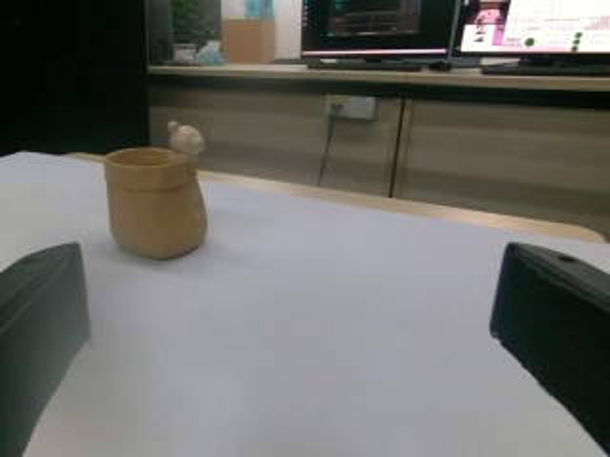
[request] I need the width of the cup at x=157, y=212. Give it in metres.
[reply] 0.075 metres.
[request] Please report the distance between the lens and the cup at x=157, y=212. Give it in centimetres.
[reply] 32.5 centimetres.
